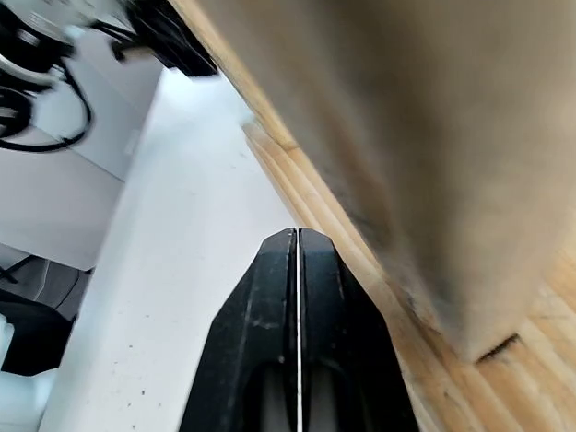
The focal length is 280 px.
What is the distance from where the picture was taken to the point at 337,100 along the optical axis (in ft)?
0.17

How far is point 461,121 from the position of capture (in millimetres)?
45

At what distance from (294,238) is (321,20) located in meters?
0.05

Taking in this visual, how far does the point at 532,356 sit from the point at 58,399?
0.28m

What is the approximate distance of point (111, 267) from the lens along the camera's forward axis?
10.58 inches

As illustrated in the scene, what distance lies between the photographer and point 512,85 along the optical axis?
43mm

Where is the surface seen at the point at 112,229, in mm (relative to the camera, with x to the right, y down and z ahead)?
(-193, 16, 314)

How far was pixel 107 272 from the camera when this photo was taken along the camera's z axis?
0.27 metres

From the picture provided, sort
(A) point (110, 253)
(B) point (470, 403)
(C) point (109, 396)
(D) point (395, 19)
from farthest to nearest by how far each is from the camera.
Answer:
(A) point (110, 253), (C) point (109, 396), (B) point (470, 403), (D) point (395, 19)

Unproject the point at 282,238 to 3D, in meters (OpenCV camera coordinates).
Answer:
(-0.002, 0.007, 0.083)

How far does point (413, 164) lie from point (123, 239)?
310 millimetres

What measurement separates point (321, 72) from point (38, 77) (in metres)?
0.33

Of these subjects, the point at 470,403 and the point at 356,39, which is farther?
the point at 470,403

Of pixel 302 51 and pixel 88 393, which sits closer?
pixel 302 51

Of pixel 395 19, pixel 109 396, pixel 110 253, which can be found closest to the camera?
pixel 395 19

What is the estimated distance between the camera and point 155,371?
0.567ft

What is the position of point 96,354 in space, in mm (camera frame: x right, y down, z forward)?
(-142, 102, 207)

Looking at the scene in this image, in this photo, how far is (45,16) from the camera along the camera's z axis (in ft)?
0.77

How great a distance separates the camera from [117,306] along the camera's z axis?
0.23 m

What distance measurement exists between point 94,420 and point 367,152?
22.8cm

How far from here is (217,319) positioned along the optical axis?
6.5 centimetres

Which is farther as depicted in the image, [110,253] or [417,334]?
[110,253]
